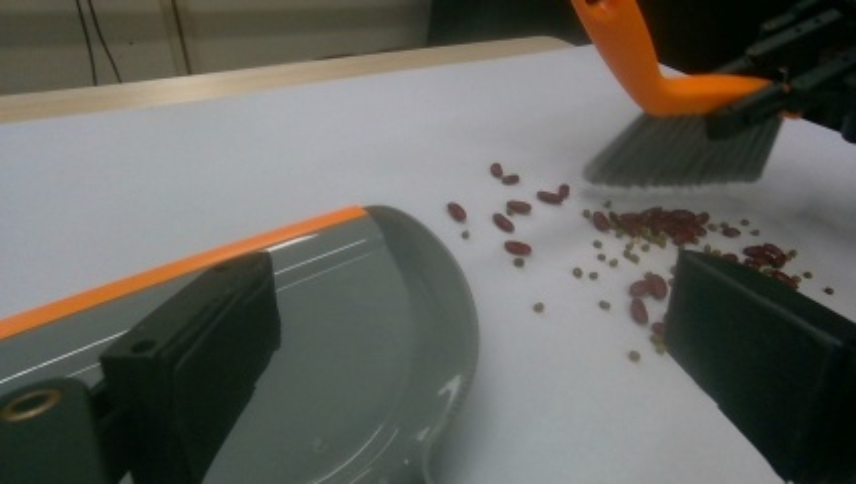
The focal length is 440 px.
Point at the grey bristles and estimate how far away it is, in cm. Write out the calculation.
Position in the image: (689, 152)
Edge pixels: (602, 151), (770, 151)
Size in the image = 770 - 602 = 168 px
Actual size ~ 12.0 cm
Depth = focal length * actual size / size in the image = 440 * 12.0 / 168 = 31.4 cm
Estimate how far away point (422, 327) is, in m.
0.205
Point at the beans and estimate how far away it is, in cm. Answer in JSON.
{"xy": [655, 224], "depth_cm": 29.2}
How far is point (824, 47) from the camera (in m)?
0.262
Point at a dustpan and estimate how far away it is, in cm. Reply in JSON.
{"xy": [354, 333], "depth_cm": 19.6}
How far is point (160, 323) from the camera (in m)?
0.066
